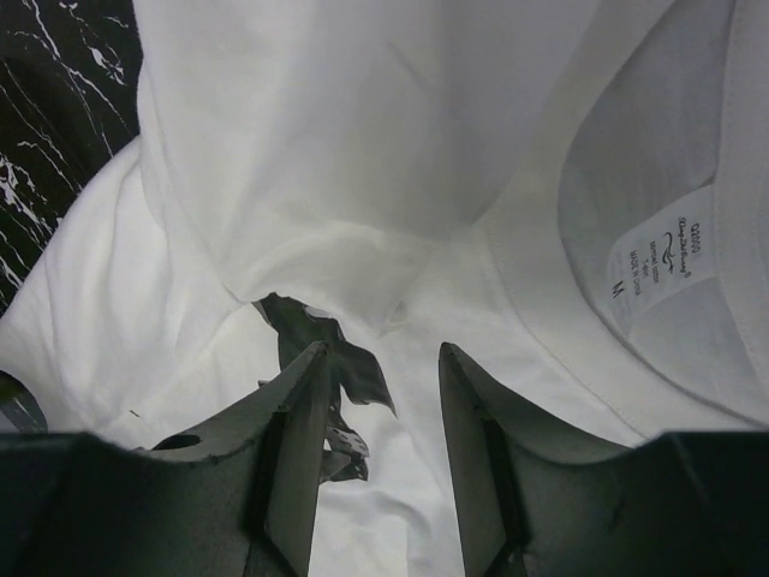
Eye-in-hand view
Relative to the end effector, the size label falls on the right.
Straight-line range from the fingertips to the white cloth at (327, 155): 7.2 cm.
